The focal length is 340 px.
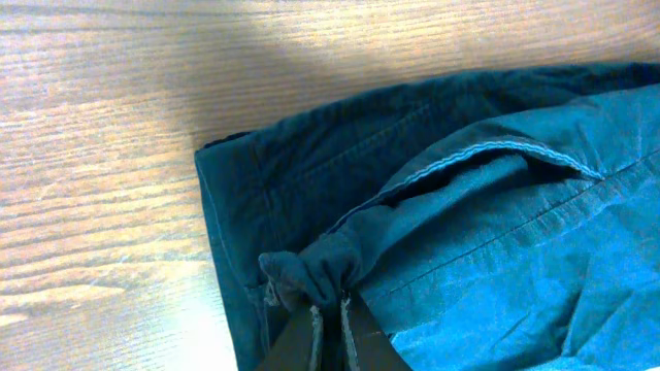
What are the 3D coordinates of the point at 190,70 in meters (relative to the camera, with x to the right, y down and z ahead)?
(-0.111, -0.091, 0.261)

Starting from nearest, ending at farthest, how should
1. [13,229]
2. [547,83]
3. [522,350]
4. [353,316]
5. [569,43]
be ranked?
[353,316]
[13,229]
[522,350]
[547,83]
[569,43]

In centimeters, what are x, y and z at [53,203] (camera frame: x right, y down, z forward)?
(-19.7, 1.2, 23.3)

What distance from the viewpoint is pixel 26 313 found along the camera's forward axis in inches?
8.82

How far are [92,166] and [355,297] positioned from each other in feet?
0.795

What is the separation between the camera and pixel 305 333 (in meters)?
0.066

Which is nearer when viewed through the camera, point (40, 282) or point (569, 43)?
point (40, 282)

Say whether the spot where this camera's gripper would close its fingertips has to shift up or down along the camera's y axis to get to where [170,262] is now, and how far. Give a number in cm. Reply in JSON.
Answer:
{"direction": "down", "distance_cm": 2.2}

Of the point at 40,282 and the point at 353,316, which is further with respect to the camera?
the point at 40,282

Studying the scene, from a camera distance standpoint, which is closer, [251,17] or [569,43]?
[251,17]

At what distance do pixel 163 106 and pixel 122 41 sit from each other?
0.192 feet

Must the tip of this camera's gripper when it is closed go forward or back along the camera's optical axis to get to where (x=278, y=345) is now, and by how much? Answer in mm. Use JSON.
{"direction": "back", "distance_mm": 34}

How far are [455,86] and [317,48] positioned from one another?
12.4cm

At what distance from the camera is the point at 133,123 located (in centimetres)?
24.9

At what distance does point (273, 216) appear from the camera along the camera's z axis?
0.782 feet

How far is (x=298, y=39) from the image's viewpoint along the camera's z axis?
281mm

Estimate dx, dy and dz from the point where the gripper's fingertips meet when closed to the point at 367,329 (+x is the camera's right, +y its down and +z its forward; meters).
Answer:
(0.008, -0.005, -0.028)

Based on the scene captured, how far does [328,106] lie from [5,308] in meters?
0.263

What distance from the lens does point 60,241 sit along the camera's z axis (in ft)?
0.761

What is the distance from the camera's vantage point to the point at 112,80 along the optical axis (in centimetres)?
24.9

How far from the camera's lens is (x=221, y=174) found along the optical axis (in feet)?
0.778

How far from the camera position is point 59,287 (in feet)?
0.752

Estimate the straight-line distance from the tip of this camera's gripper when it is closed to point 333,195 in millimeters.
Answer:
158

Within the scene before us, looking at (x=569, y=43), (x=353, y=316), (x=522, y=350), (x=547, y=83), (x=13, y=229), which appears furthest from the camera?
(x=569, y=43)

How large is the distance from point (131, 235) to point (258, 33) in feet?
0.609

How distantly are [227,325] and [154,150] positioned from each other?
0.465ft

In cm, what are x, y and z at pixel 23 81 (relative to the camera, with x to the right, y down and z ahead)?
(-22.1, -7.4, 23.6)
